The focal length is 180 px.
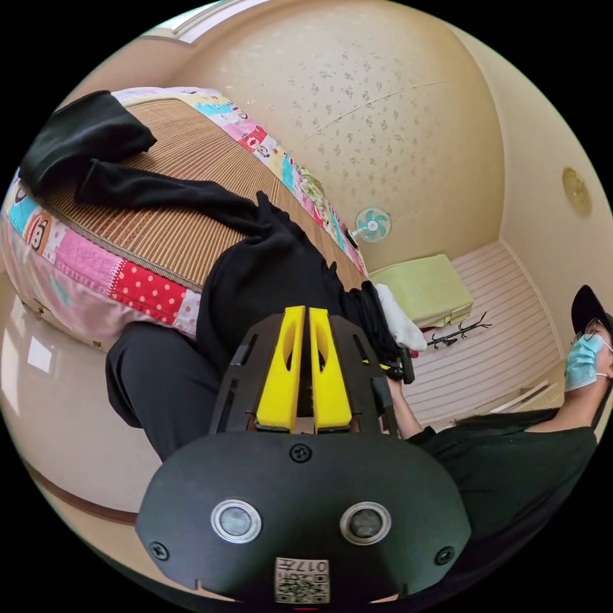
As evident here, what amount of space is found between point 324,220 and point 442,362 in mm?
2511

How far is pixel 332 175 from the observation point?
1523 mm

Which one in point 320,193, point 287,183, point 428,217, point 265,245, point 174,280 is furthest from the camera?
point 428,217

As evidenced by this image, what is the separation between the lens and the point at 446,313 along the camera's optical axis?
2.142 m

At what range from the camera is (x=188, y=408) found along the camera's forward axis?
19.0 cm

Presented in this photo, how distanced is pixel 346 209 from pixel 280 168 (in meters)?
1.120

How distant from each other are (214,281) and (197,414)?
0.716 feet

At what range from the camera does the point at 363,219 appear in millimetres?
1750

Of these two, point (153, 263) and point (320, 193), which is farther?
point (320, 193)

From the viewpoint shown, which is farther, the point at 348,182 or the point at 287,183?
the point at 348,182

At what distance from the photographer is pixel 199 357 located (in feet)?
0.889

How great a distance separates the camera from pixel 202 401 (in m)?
0.211

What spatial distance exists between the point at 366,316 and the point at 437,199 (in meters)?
2.151

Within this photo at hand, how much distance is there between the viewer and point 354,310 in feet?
2.749

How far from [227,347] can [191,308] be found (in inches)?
3.61

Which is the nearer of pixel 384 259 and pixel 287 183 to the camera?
pixel 287 183

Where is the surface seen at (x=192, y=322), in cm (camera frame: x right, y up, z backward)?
(-20.3, -1.8, -27.3)

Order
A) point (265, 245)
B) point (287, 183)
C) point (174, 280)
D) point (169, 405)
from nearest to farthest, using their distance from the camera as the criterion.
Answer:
1. point (169, 405)
2. point (174, 280)
3. point (265, 245)
4. point (287, 183)

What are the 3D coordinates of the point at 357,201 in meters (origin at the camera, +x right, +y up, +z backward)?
(0.545, 1.249, -1.780)

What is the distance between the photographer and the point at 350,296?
2.799ft

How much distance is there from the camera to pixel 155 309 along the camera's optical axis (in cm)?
22.4

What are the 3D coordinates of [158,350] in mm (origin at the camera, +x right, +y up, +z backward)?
(-232, -59, -213)

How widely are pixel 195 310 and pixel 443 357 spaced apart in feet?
9.784
